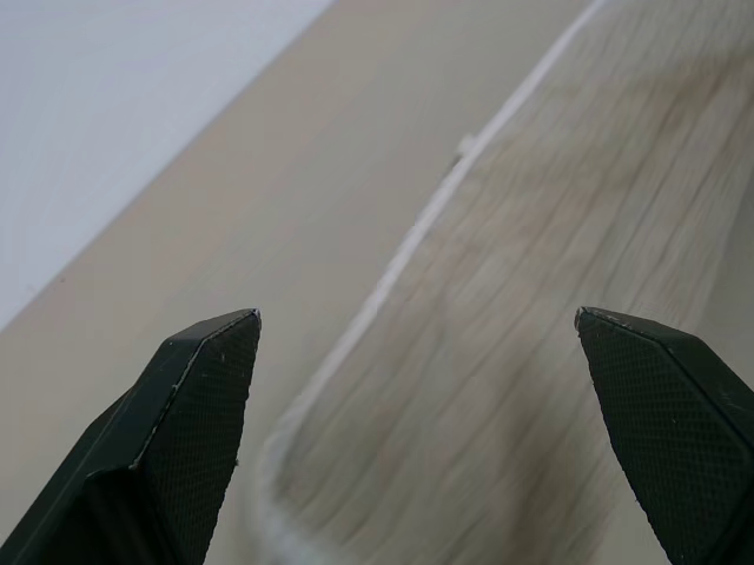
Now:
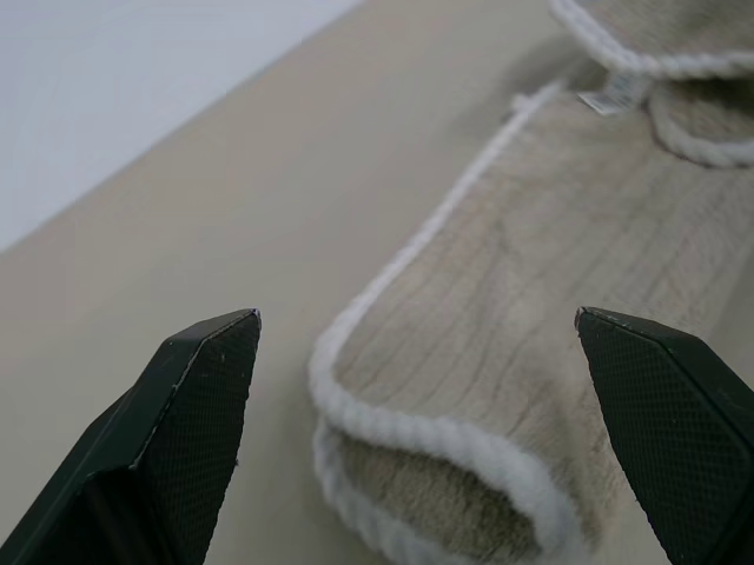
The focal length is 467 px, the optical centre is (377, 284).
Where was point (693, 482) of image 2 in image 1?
on the gripper
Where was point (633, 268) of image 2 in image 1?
[632, 265]
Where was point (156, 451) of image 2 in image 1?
on the gripper
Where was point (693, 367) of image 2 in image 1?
on the gripper
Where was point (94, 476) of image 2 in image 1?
on the gripper
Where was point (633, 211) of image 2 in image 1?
[624, 202]
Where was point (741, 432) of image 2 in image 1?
on the gripper
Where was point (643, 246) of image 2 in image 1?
[640, 239]
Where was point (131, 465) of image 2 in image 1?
on the gripper
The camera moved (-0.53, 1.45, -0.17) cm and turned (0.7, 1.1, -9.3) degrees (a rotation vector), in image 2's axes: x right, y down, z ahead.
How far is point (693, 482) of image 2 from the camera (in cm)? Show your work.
In image 1: it moves with the camera, so can't triangulate
Estimated depth: about 6.5 cm
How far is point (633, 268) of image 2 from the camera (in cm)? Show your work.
In image 1: (632, 265)
Lens distortion: small
With the camera's turn undone = (632, 265) rotated by (-0.7, -1.1, 9.3) degrees = (620, 311)
Disparity in y = 311 - 268 = 43 px
Pixels from centre = 311 - 284 = 27 px
Depth = (focal length * move down - pixels from centre * move ahead) / disparity = (467 * 1.45 - 27 * (-0.17)) / 43 = (677.15 - (-4.59)) / 43 = 681.74 / 43 = 15.9 cm
